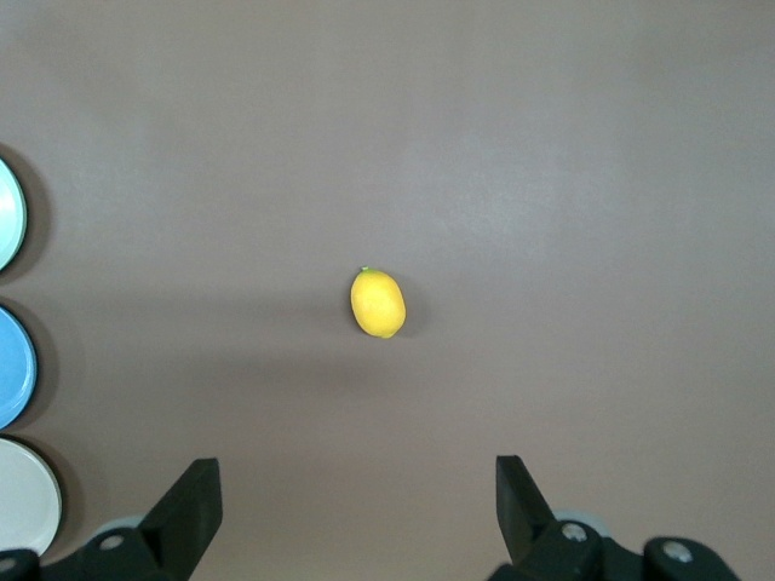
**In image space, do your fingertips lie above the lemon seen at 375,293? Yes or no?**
No

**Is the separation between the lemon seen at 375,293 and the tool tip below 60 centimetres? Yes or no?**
Yes

